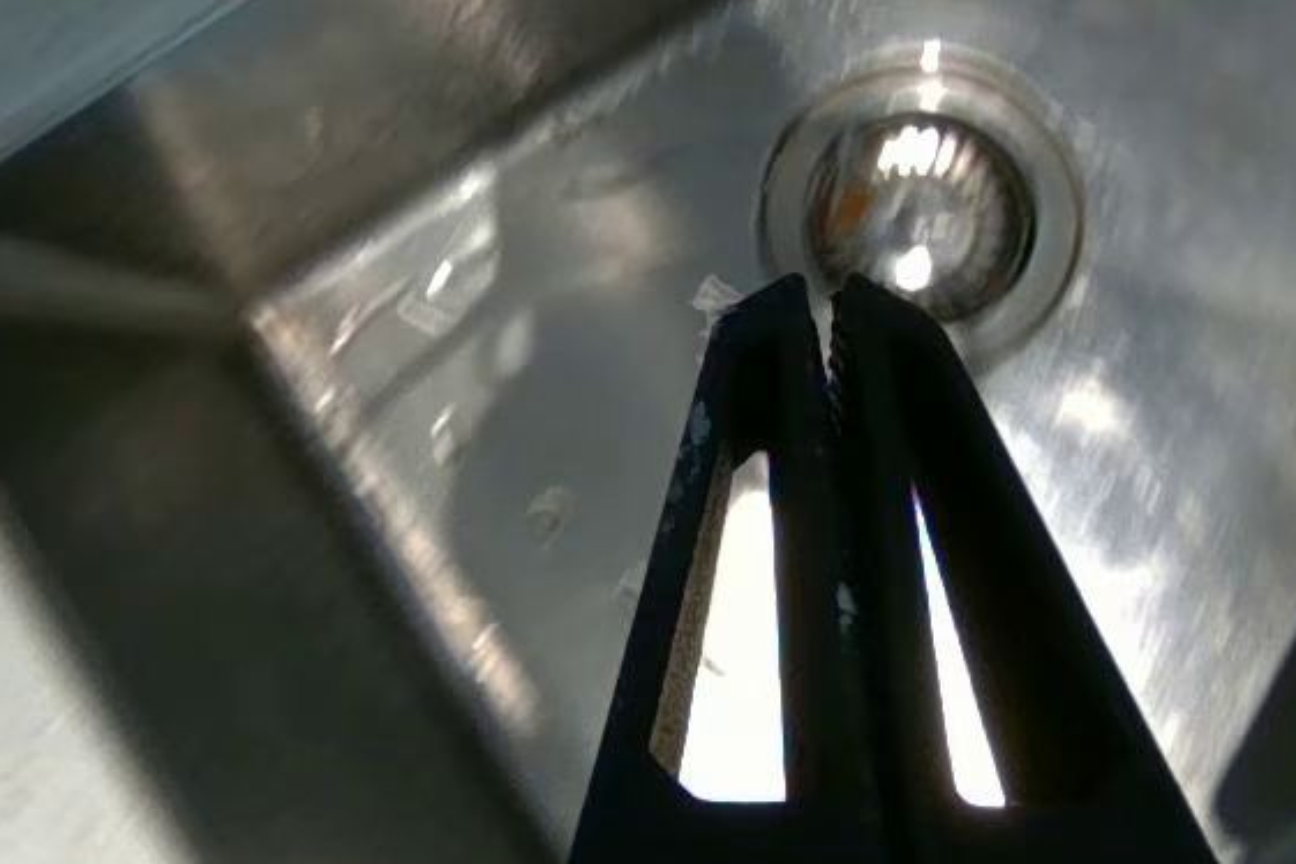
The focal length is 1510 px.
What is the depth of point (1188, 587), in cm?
56.5
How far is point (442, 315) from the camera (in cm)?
58.7
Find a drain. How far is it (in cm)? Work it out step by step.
Position in the image: (925, 202)
Edge pixels: (790, 126), (1077, 248)
Apparent span = √((1077 - 790)² + (248 - 126)²) = 312 px
Physical span ≈ 12.0 cm
Depth = focal length · physical span / apparent span = 1510 · 12.0 / 312 = 58.1 cm
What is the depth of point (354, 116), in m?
0.489
